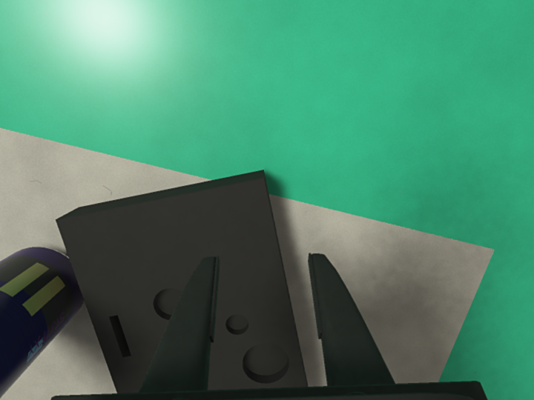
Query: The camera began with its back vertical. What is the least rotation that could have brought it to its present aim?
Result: 76°
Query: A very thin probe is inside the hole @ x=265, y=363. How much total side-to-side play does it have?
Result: 2.8cm
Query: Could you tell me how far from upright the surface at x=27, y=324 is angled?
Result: 0°
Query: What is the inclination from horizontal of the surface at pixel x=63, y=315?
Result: 90°
